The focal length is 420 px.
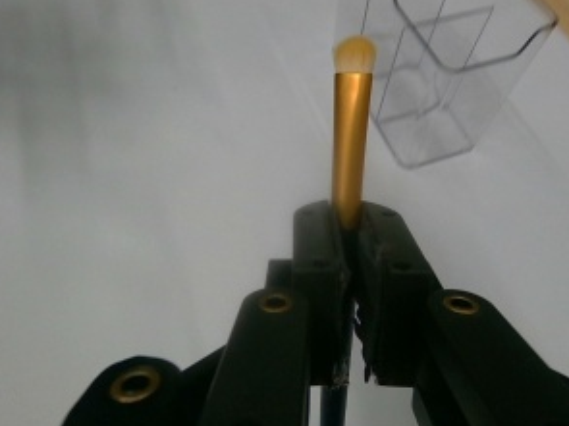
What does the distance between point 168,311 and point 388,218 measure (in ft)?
0.571

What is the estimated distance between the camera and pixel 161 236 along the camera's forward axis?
0.254 m

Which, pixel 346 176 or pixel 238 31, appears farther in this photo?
pixel 238 31

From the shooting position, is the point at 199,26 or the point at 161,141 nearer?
the point at 161,141

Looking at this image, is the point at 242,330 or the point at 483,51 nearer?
the point at 242,330

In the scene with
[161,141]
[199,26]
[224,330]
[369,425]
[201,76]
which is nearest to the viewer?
[369,425]

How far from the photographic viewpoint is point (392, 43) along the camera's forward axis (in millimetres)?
242

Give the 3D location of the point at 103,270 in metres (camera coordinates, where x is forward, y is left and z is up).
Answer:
(0.243, 0.103, -0.033)

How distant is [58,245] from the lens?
250 mm

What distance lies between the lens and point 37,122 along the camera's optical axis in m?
0.297

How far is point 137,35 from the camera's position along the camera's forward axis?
0.339 metres

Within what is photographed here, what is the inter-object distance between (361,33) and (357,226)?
0.739ft

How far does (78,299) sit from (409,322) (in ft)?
0.696

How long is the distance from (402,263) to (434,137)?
0.661 feet

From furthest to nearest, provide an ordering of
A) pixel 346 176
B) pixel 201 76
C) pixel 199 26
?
pixel 199 26 > pixel 201 76 > pixel 346 176

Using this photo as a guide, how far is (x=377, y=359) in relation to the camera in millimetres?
78

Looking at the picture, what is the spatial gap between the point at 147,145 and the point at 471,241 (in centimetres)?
21.9

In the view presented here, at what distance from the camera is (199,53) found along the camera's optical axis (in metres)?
0.330

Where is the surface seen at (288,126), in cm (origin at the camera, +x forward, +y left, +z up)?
(29.5, -0.3, 6.1)

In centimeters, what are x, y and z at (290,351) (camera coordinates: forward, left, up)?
(5.9, -0.1, -2.0)

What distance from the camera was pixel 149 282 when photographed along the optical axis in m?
0.239

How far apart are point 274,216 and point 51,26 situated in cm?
25.1

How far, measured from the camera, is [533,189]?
0.273 m
